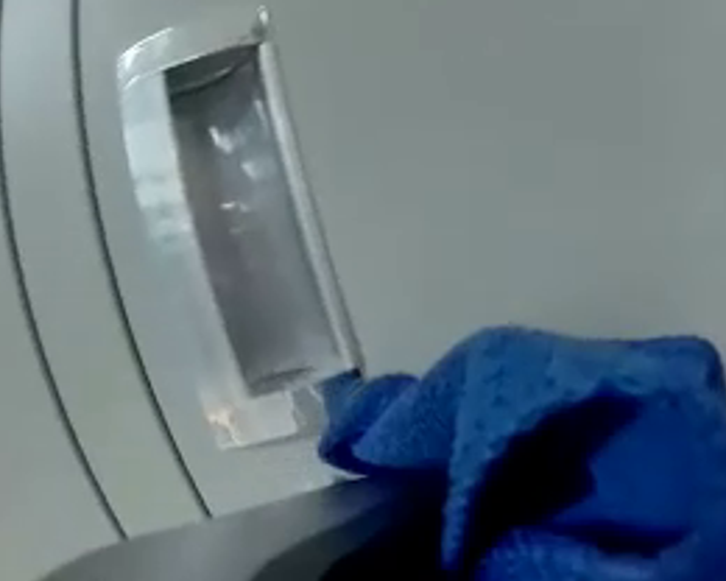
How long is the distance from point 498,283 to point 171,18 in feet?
0.351

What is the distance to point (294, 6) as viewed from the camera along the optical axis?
0.096 metres

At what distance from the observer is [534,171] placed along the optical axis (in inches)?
3.74

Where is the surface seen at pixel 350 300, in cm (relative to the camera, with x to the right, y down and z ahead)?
(-0.3, 0.2, 10.3)

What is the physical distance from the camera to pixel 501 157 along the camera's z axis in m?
0.095

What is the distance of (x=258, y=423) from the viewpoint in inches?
4.24

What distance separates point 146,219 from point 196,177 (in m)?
0.016

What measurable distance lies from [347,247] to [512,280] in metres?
0.041

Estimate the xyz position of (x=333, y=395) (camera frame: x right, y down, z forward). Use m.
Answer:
(-0.007, 0.025, 0.104)

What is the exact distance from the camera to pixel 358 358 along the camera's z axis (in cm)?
10.4

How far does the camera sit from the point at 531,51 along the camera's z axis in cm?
9.1

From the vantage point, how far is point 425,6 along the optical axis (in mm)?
92

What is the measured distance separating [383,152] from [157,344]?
7.2 cm

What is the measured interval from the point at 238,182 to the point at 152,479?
80 mm

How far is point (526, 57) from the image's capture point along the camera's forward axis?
91 millimetres

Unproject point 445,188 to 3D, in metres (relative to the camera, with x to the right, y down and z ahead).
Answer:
(0.019, -0.024, 0.097)

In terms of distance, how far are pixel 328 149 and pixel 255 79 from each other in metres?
0.025

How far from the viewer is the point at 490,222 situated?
0.320 feet
